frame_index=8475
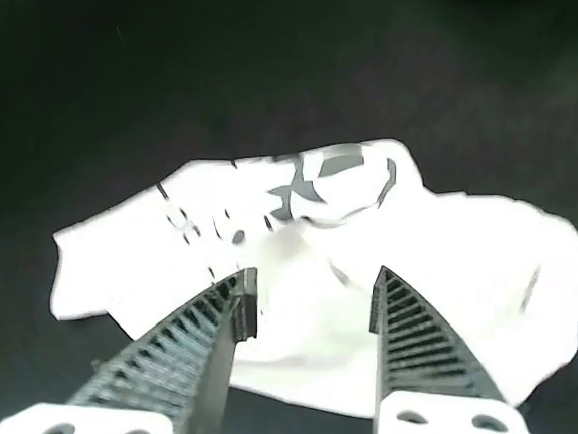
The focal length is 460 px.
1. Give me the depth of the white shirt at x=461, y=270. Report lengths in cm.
26.0
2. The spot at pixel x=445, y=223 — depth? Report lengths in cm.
26.9
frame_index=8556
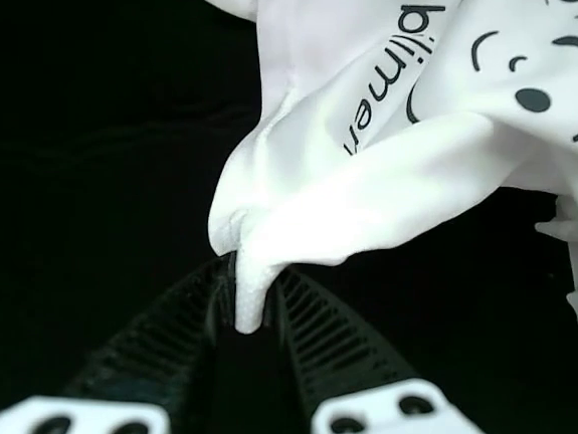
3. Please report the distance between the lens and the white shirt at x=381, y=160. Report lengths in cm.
13.5
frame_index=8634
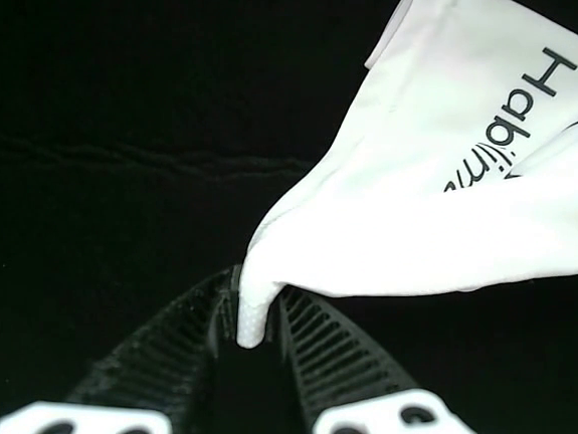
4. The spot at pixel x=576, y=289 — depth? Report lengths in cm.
20.2
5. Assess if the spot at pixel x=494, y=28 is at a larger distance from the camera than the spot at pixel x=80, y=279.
no
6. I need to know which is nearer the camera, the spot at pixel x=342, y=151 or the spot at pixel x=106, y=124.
spot at pixel x=342, y=151
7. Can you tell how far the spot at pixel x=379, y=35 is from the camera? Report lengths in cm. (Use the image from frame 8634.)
21.5
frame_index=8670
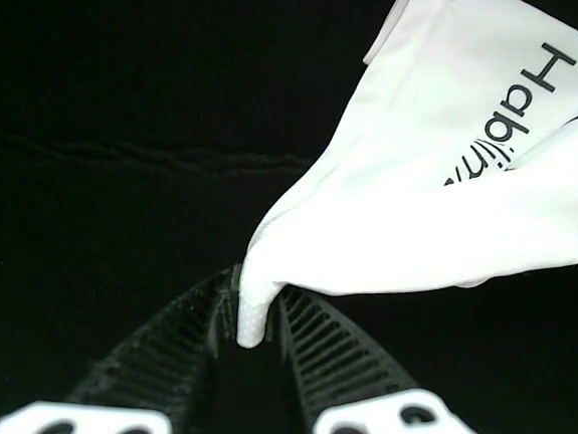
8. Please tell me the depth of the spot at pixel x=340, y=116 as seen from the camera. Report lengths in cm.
22.1
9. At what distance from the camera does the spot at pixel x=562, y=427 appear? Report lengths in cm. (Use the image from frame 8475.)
23.6
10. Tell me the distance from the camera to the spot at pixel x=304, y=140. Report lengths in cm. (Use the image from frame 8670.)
22.9
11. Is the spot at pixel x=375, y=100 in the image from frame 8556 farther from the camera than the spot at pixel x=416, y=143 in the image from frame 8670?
no
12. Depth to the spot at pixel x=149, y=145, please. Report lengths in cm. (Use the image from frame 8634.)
24.3
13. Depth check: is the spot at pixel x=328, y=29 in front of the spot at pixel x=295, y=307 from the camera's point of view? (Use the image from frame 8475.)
no
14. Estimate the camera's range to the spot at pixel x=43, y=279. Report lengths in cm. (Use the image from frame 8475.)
32.0
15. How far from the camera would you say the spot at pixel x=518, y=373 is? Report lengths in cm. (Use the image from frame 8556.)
22.4
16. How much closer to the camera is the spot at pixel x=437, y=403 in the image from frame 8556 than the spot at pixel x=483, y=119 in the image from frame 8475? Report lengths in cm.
21.3
